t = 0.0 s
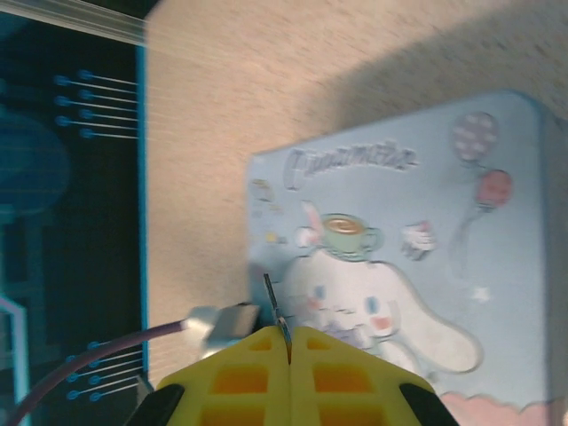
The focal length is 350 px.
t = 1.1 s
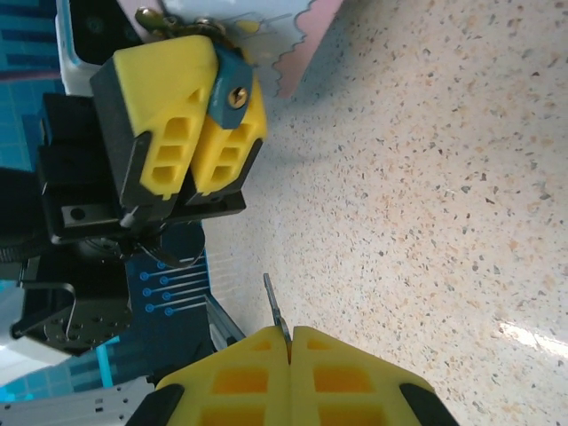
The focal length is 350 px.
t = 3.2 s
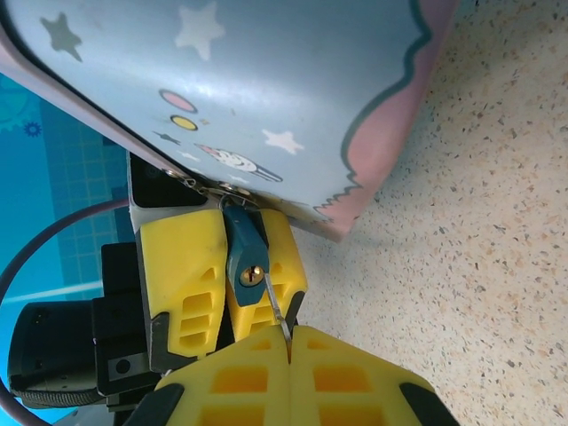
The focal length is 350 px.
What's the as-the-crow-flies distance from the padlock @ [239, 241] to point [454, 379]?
17.8 centimeters

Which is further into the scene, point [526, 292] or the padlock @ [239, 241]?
point [526, 292]

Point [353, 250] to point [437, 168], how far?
13.7 centimeters

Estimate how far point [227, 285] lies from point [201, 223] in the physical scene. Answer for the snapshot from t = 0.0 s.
10.2 centimeters

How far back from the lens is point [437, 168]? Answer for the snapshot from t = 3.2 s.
19.8 centimeters

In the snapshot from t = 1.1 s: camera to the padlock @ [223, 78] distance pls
12.1 centimeters

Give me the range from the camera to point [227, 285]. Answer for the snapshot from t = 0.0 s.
42.3 centimeters

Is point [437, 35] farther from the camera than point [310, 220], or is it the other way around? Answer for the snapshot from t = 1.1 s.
point [310, 220]

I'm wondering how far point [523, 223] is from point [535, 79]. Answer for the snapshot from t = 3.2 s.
5.9 centimeters

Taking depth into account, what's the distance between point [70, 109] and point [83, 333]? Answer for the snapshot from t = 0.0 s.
43.8 centimeters

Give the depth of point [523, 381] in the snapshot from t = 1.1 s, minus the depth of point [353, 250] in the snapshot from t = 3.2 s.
-18.1 centimeters

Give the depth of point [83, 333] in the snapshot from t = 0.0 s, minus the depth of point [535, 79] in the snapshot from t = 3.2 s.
55.5 centimeters

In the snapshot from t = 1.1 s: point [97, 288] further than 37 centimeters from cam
nope

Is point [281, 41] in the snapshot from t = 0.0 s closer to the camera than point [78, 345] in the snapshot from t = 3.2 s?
nope

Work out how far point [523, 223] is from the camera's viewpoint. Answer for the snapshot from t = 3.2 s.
15.0 centimeters

